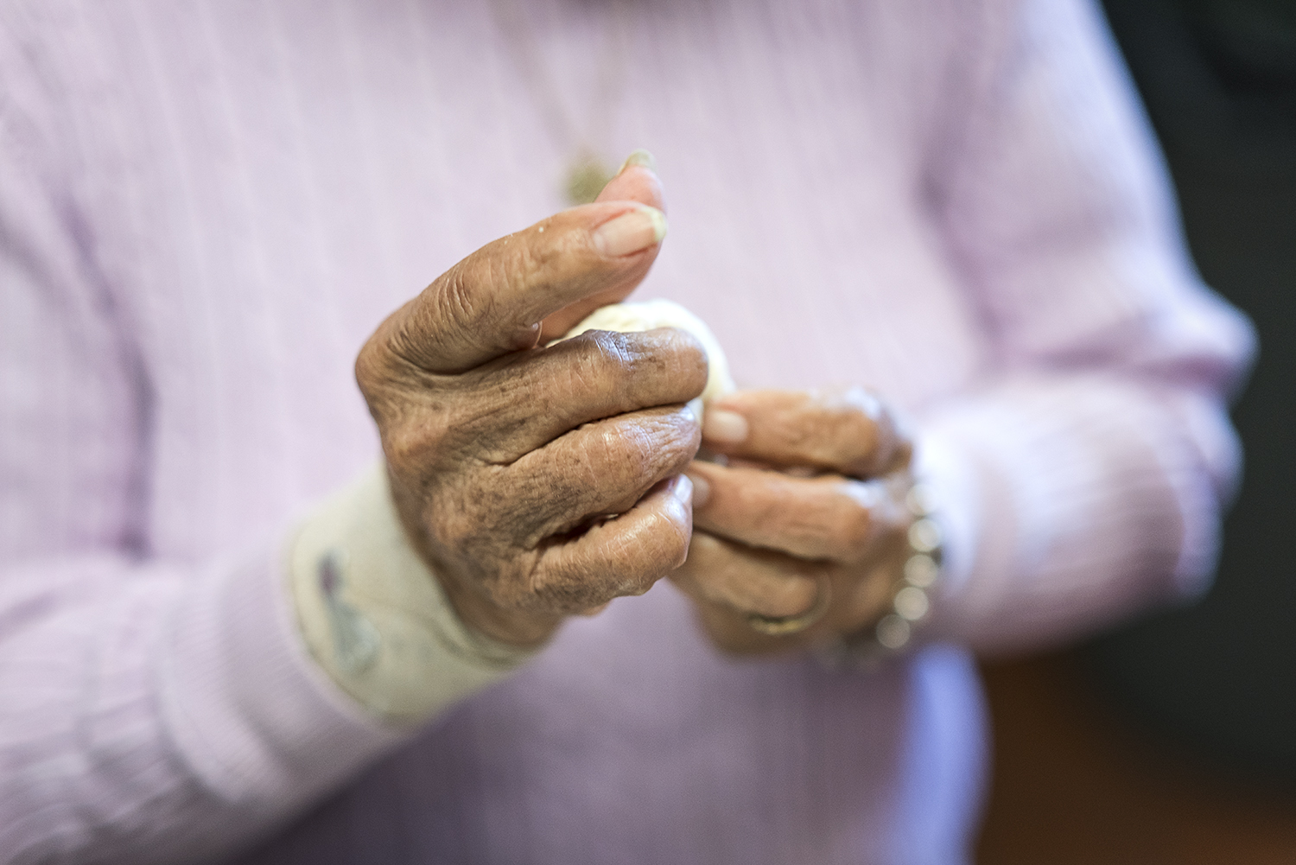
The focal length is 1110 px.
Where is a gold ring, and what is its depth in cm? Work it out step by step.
Location: (793, 620)
Edges: (752, 629), (831, 597)
Span in the image = √((831 − 752)² + (629 − 597)²) = 85 px
Actual span ≈ 2.1 cm
Distance from the camera = focal length × actual span / span in the image = 1110 × 2.1 / 85 = 27.4 cm
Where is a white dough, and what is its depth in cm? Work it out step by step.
Location: (665, 319)
Edges: (600, 306), (735, 385)
Span in the image = √((735 − 600)² + (385 − 306)²) = 156 px
Actual span ≈ 3.5 cm
Distance from the camera = focal length × actual span / span in the image = 1110 × 3.5 / 156 = 24.9 cm
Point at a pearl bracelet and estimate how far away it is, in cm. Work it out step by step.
Location: (904, 597)
Edges: (862, 667), (933, 496)
Span in the image = √((933 − 862)² + (667 − 496)²) = 185 px
Actual span ≈ 5.4 cm
Distance from the camera = focal length × actual span / span in the image = 1110 × 5.4 / 185 = 32.4 cm
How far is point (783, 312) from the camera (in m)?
0.34
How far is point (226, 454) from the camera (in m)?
0.30
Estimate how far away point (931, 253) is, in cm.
37.5
